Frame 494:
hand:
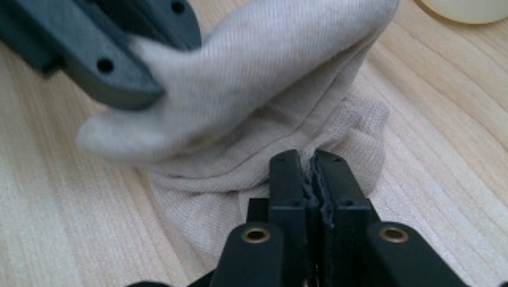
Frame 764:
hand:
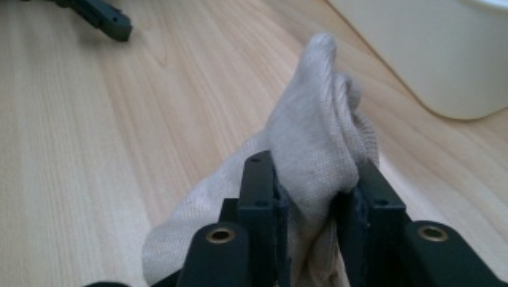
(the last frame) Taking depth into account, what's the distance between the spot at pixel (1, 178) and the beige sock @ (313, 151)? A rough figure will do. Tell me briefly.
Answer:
roughly 211 mm
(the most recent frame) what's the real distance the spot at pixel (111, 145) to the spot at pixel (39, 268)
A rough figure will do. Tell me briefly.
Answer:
Estimated: 76 mm.
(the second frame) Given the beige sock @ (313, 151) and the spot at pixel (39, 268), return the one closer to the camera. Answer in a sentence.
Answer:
The beige sock @ (313, 151) is nearer.
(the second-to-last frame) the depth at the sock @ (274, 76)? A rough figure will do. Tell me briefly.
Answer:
About 80 mm from the camera.
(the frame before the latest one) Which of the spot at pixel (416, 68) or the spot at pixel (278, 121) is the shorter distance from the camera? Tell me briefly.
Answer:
Looks like the spot at pixel (278, 121).
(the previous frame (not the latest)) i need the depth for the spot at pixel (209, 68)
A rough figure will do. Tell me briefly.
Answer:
Estimated at 75 mm.
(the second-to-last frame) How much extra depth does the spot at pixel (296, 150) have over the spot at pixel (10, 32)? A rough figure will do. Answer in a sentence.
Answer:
The spot at pixel (296, 150) sits 26 mm further back.
